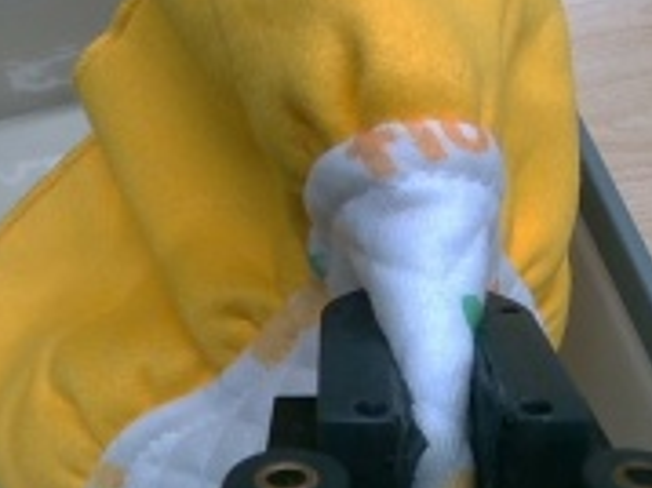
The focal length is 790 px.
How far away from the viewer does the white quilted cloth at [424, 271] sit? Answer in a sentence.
The estimated depth of the white quilted cloth at [424, 271] from the camera is 8.8 cm.

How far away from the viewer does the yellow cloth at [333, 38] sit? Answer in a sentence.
The estimated depth of the yellow cloth at [333, 38] from the camera is 9.3 cm.

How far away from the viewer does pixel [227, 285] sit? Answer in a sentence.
The estimated depth of pixel [227, 285] from the camera is 13.8 cm.

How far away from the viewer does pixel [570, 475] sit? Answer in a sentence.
The estimated depth of pixel [570, 475] from the camera is 7.4 cm.

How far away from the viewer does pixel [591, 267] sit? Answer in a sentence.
The estimated depth of pixel [591, 267] from the camera is 18.2 cm.

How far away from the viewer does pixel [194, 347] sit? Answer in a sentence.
The estimated depth of pixel [194, 347] from the camera is 15.3 cm.

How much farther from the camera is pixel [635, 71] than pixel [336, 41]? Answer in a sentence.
Behind pixel [336, 41], at a greater camera distance, sits pixel [635, 71], by 21.8 cm.

